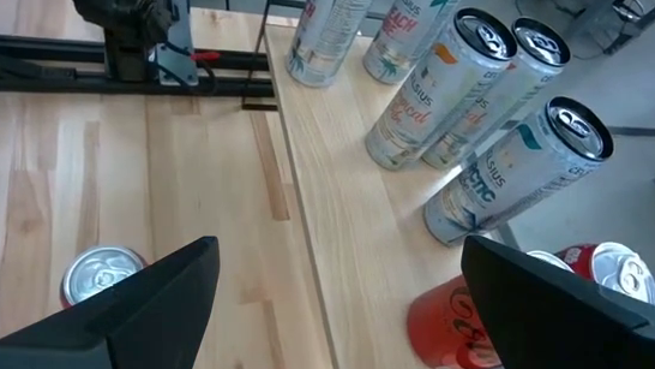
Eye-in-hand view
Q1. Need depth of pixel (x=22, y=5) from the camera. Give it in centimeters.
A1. approx. 51.9 cm

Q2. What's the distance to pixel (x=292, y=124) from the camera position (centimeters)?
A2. approx. 38.9 cm

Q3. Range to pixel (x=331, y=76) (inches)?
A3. approx. 16.3 in

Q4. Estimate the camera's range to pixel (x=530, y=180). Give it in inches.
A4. approx. 11.0 in

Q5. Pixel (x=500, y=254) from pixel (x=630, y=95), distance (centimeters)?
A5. approx. 352.1 cm

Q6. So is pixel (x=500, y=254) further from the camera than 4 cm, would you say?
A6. yes

